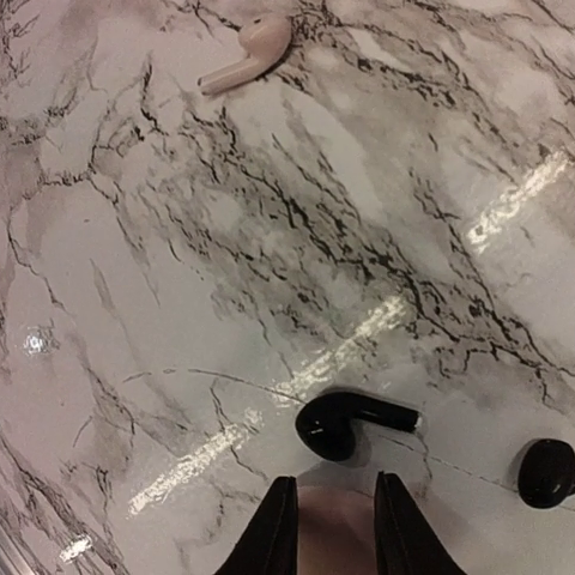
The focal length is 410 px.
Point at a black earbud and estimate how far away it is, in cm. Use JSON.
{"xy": [324, 422], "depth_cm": 10.1}
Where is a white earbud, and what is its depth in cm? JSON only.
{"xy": [265, 38], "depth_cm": 9.9}
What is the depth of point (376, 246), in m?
0.10
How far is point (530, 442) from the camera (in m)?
0.10
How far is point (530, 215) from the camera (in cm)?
9.5
